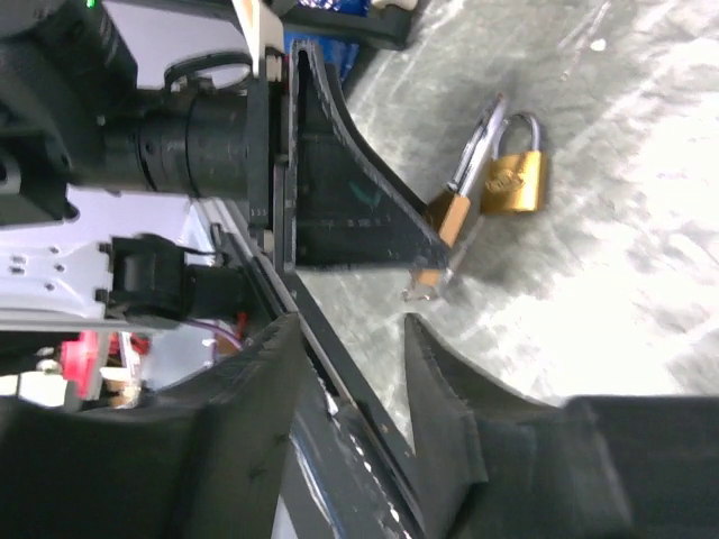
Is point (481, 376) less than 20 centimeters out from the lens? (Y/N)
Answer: Y
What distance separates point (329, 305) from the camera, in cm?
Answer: 38.6 centimeters
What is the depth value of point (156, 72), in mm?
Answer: 609 millimeters
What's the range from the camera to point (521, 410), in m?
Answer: 0.068 meters
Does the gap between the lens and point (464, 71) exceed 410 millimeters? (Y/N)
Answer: N
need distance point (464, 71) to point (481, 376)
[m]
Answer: 0.256 meters
